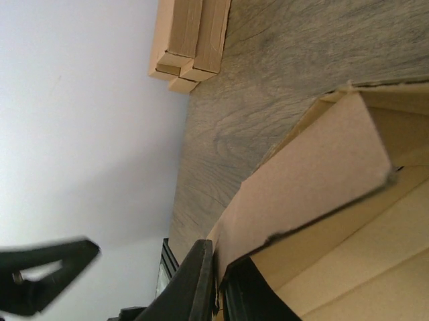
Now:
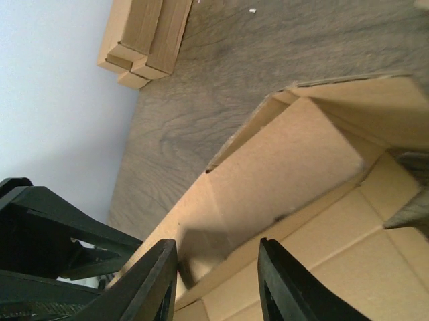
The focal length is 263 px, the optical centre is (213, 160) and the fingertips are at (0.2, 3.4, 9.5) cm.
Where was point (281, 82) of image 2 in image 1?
[336, 62]
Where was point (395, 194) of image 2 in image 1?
out of view
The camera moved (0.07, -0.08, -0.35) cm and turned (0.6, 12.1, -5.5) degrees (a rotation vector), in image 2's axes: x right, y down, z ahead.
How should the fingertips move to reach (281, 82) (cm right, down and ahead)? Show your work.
Same point in image 1: (336, 62)
Lens distortion: small
With the camera's turn undone = (336, 62) rotated by (-0.6, -12.1, 5.5) degrees = (281, 81)
Disparity in y = 81 - 82 = -1 px, too small to triangulate
Estimated depth: about 25.4 cm
Right of the camera = (x - centre x) * depth / focal length = (281 - 213) * 25.4 / 263 = 6.6 cm
Down from the camera = (y - centre y) * depth / focal length = (82 - 160) * 25.4 / 263 = -7.5 cm
Offset = (right, down, depth) - fingertips = (6.6, -7.5, 25.4) - (0.2, 3.4, 9.5) = (6.4, -10.9, 15.9) cm
Between the fingers? no
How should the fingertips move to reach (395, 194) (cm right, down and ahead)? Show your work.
Same point in image 1: out of view, so can't triangulate
Estimated depth: about 15.7 cm
Right of the camera: about 11.0 cm
Down from the camera: about 2.1 cm
Offset = (right, down, depth) - fingertips = (11.0, 2.1, 15.7) - (0.2, 3.4, 9.5) = (10.8, -1.3, 6.2) cm
Between the fingers? no
